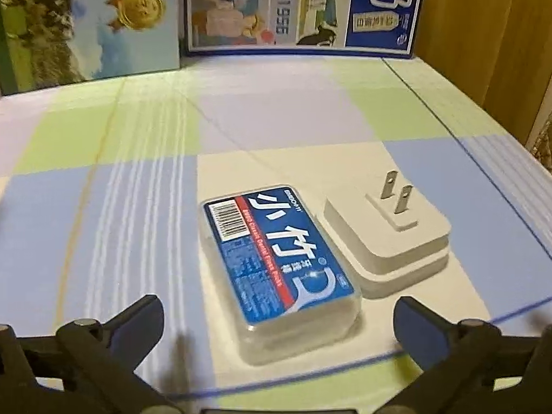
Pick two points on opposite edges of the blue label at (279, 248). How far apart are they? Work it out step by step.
True span ≈ 4.7 cm
Edges: (226, 269), (320, 233)
Apparent span = √((320 - 226)² + (269 - 233)²) = 101 px
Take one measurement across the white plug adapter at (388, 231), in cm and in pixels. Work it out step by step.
True span ≈ 6.3 cm
Edges: (361, 182), (417, 282)
Apparent span = √((417 - 361)² + (282 - 182)²) = 115 px
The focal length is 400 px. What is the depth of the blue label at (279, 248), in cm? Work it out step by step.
Depth = focal length × true span / apparent span = 400 × 4.7 / 101 = 18.6 cm
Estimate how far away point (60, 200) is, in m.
0.241
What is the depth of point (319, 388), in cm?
16.3
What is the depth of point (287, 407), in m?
0.156
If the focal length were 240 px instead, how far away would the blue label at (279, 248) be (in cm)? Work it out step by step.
Depth = focal length × true span / apparent span = 240 × 4.7 / 101 = 11.2 cm
